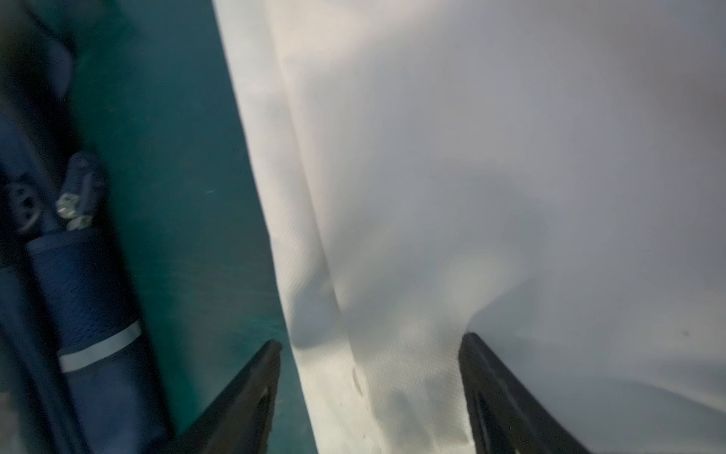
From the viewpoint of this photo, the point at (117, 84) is 16 cm away.
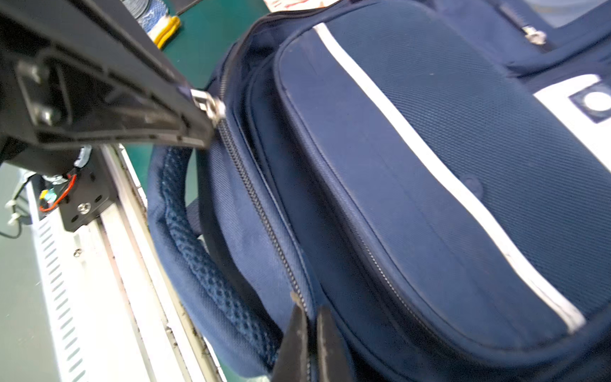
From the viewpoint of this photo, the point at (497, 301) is 11 cm away.
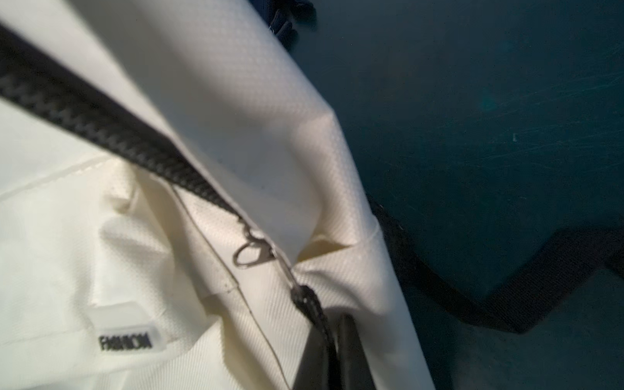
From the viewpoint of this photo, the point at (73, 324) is 11 cm away.
